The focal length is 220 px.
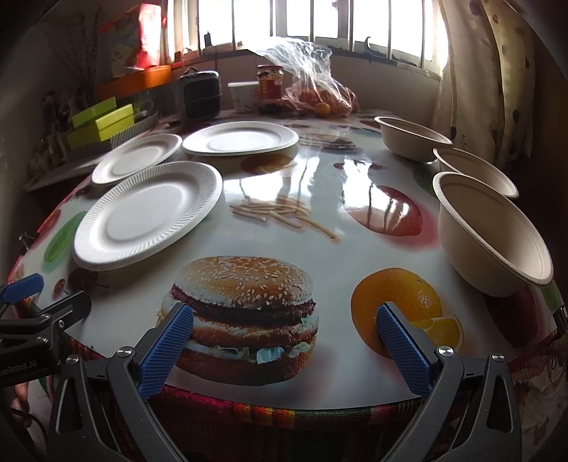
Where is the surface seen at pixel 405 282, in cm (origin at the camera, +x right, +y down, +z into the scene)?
(8.1, 2.7, 12.8)

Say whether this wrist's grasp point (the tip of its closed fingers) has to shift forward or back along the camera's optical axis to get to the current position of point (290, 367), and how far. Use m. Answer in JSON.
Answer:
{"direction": "back", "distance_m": 0.035}

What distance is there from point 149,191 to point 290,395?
24.6cm

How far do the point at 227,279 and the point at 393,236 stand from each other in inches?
5.11

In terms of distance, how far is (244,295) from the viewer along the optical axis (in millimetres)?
124

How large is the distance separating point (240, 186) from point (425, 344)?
20.4 centimetres

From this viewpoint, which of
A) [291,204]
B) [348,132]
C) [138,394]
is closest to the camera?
[138,394]

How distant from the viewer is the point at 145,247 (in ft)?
0.440

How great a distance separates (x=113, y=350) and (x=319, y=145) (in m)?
0.339

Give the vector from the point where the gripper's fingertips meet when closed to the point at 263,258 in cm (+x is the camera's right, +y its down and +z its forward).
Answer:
(-1.5, -2.5, 1.6)

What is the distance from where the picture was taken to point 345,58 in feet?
1.746

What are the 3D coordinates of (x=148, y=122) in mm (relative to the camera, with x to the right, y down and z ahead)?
(-434, -379, 524)

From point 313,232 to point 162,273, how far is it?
115 mm

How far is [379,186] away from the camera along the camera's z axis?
0.217 meters

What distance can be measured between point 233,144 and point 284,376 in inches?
12.43

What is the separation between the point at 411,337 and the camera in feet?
0.241

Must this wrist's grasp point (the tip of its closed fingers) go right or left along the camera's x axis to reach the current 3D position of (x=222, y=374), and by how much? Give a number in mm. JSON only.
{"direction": "left", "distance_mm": 31}

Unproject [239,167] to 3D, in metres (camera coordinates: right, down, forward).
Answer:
(-0.053, -0.089, 0.249)

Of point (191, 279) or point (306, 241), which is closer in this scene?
point (191, 279)

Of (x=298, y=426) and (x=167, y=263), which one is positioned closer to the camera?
(x=298, y=426)

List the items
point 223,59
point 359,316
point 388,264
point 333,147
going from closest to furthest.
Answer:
point 359,316
point 388,264
point 333,147
point 223,59

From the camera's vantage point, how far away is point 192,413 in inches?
2.90

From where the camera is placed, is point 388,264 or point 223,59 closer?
point 388,264

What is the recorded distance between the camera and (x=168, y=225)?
16.9cm

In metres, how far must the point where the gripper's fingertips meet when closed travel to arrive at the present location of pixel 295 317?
0.017

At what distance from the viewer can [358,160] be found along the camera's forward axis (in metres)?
0.268

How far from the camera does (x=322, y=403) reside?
0.262 feet
